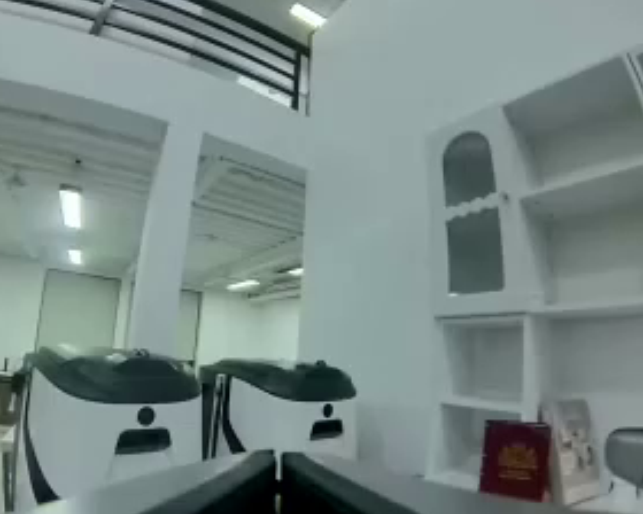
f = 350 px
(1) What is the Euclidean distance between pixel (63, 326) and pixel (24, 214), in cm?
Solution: Around 261.8 centimetres.
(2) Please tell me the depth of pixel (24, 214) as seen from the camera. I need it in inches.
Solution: Depth: 143.3 inches.
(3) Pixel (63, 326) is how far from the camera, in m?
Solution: Close to 5.263 metres.
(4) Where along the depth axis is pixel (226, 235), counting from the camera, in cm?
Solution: Pixel (226, 235) sits about 469.8 centimetres away.
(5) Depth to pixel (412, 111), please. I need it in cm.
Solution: I'd estimate 178.0 centimetres.
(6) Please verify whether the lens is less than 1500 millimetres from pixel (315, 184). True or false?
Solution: False.
